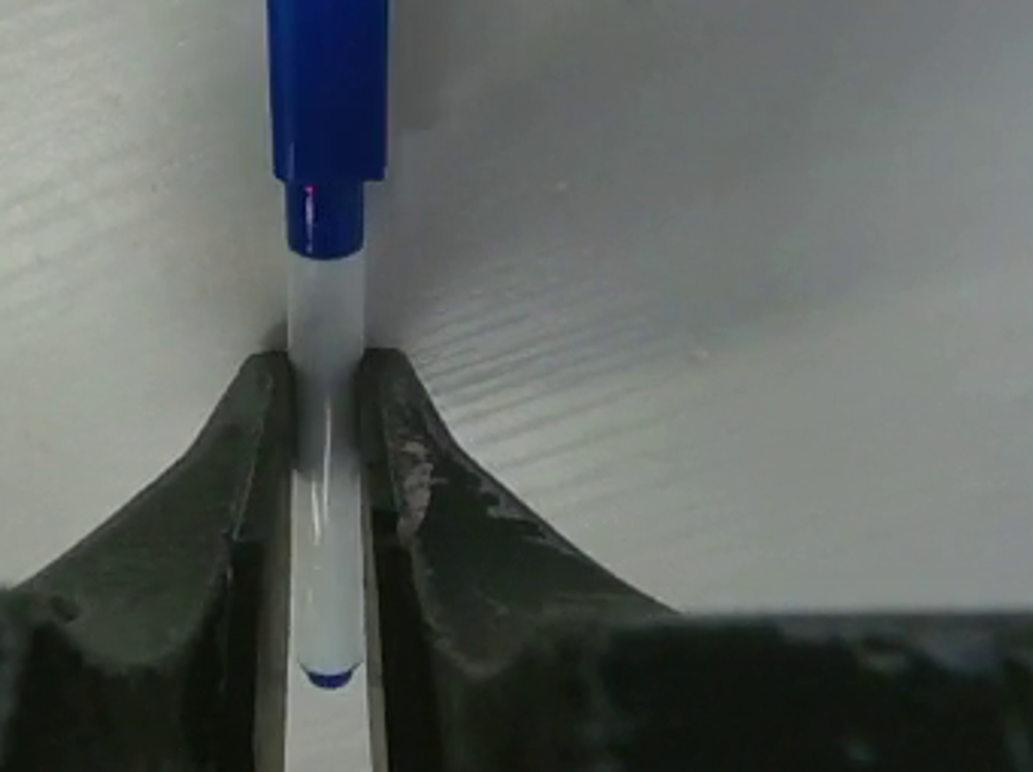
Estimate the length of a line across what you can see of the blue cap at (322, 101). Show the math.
Real span ≈ 1.2 cm
Edge pixels: (271, 101), (386, 101)
Span in pixels = 386 - 271 = 115 px
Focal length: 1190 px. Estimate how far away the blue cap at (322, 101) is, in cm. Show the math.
Distance = focal length × real span / span in pixels = 1190 × 1.2 / 115 = 12.4 cm
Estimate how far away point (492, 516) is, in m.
0.092
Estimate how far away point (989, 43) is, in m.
0.128
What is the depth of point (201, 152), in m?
0.134
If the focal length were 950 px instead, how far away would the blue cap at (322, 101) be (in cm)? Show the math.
Distance = focal length × real span / span in pixels = 950 × 1.2 / 115 = 9.9 cm
